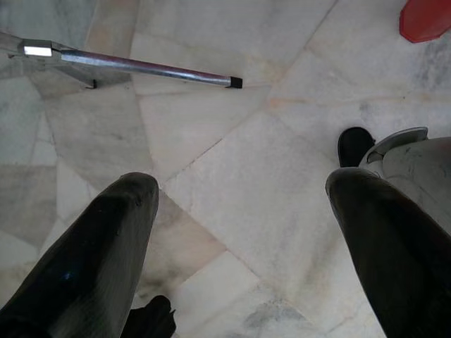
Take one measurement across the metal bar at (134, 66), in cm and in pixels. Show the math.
Physical size ≈ 35.0 cm
Opposite edges: (61, 54), (242, 85)
Size in the image = √((242 − 61)² + (85 − 54)²) = 184 px
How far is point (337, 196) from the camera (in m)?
0.096
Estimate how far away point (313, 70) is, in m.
0.593
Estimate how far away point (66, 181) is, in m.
0.825
